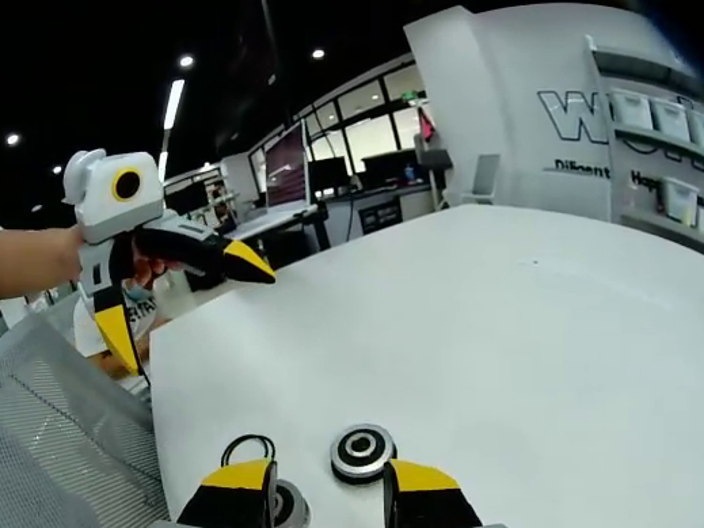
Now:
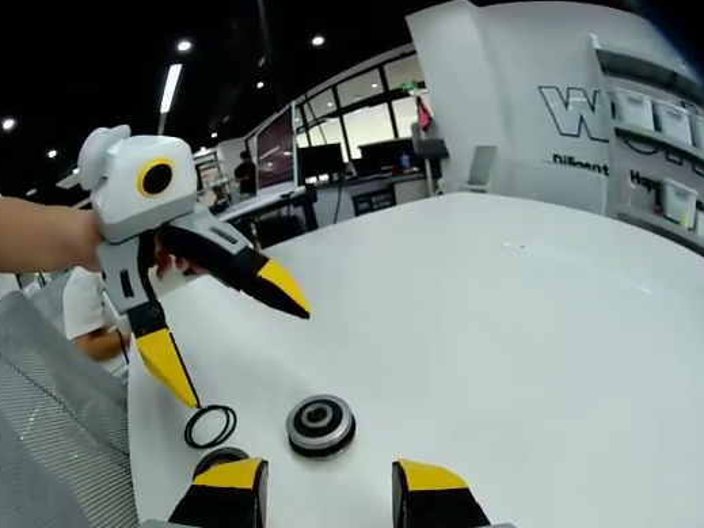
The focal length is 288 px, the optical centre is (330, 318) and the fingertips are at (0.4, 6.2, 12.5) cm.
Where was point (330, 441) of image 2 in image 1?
[374, 470]
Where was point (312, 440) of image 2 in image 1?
[357, 469]
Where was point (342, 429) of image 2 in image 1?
[386, 457]
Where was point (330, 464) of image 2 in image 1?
[373, 491]
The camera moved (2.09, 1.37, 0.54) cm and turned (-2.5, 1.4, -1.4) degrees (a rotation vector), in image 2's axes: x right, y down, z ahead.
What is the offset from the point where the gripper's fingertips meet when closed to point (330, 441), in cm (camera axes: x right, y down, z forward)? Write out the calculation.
Same point in image 1: (374, 470)
Lens distortion: too large to triangulate
Depth by eye ≈ 15.6 cm
Right of the camera ≈ 0.0 cm
Down from the camera ≈ 7.1 cm
Offset = (right, down, depth) − fingertips = (0.0, 7.1, 15.6) − (0.4, 6.2, 12.5) = (-0.4, 0.9, 3.1) cm
Is that point where the fingertips would close? no
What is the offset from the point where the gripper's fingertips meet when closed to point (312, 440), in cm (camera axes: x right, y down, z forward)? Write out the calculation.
Same point in image 1: (357, 469)
Lens distortion: too large to triangulate
Depth by eye ≈ 15.8 cm
Right of the camera ≈ -1.0 cm
Down from the camera ≈ 7.1 cm
Offset = (right, down, depth) − fingertips = (-1.0, 7.1, 15.8) − (0.4, 6.2, 12.5) = (-1.4, 0.9, 3.3) cm
Is that point where the fingertips would close? no
